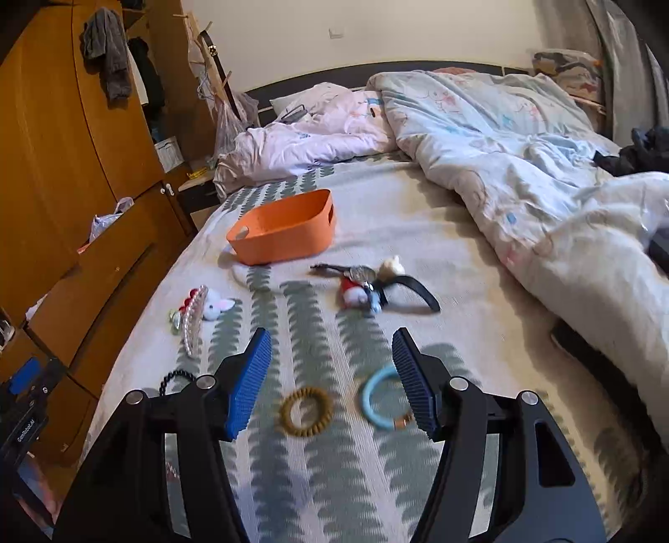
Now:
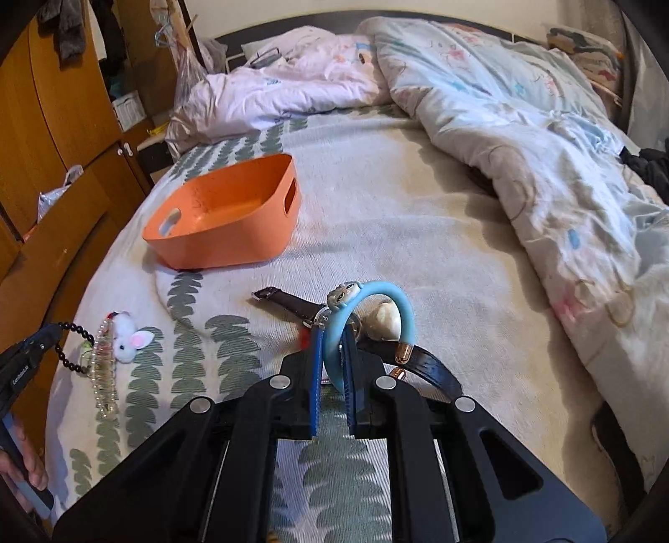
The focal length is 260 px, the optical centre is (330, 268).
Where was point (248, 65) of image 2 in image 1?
[279, 120]
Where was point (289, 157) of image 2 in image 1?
[327, 190]
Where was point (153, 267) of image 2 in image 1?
[229, 264]
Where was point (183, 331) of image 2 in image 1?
[259, 297]
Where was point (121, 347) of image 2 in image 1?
[211, 307]
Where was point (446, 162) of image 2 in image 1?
[436, 190]
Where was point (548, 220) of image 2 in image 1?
[495, 211]
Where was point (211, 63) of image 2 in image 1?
[245, 116]
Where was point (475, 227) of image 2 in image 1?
[450, 226]
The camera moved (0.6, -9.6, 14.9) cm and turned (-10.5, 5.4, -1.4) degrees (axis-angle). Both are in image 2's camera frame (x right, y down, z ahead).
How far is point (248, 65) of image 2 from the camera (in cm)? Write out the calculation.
In image 1: (279, 120)
Lens distortion: too large to triangulate
Depth by eye ≈ 70.2 cm
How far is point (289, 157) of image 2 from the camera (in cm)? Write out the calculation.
In image 1: (327, 190)
Lens distortion: too large to triangulate
Depth by eye ≈ 29.1 cm
